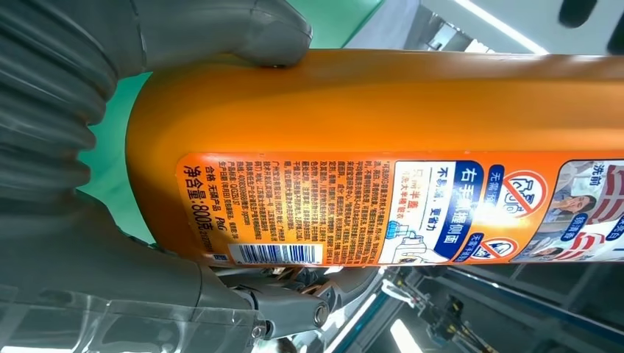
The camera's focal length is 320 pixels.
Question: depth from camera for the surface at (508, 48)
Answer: Looks like 139.6 cm.

